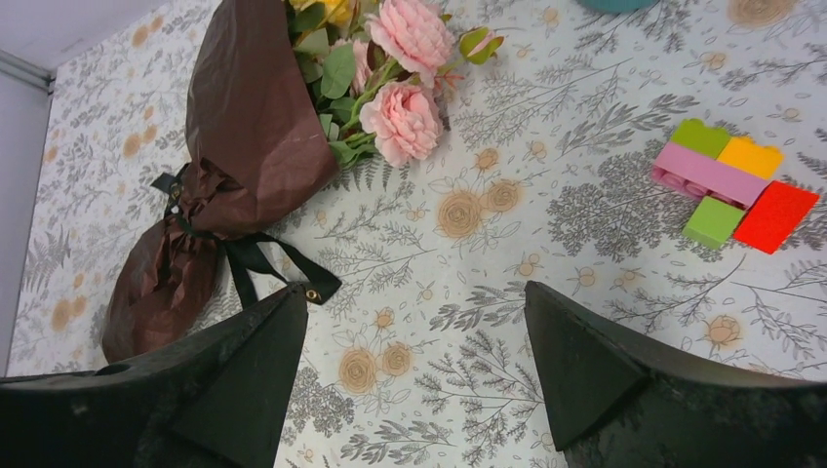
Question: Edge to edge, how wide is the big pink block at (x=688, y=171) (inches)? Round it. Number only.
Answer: 1

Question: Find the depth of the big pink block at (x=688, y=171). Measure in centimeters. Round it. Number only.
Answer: 28

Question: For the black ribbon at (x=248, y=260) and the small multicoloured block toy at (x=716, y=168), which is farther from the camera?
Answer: black ribbon

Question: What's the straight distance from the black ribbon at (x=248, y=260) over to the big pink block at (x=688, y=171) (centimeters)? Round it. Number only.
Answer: 41

